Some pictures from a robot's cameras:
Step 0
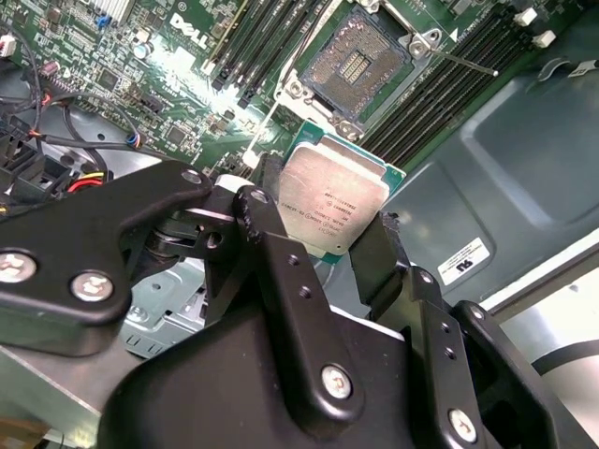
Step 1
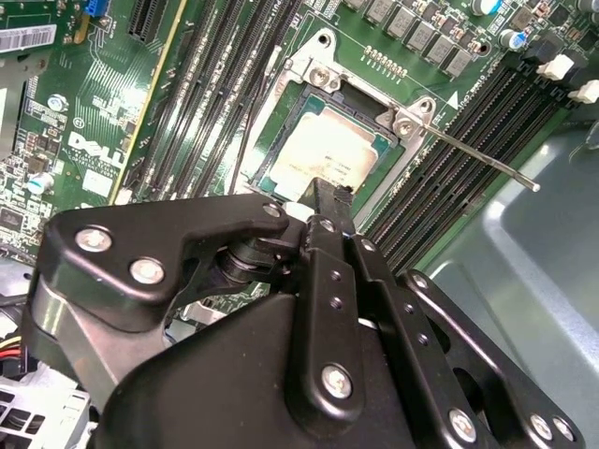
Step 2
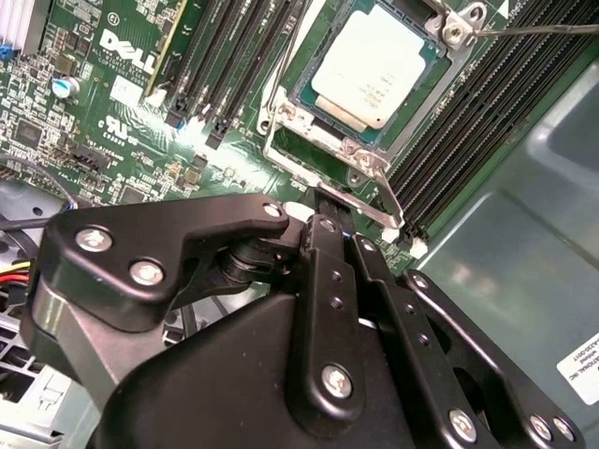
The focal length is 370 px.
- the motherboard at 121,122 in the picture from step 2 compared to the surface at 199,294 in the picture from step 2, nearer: The surface at 199,294 in the picture from step 2
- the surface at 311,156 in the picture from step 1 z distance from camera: 17.6 centimeters
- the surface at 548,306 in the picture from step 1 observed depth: 14.8 centimeters
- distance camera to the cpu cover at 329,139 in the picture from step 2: 18.6 centimeters
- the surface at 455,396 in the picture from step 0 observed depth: 7.4 centimeters
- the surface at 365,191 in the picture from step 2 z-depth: 20.8 centimeters
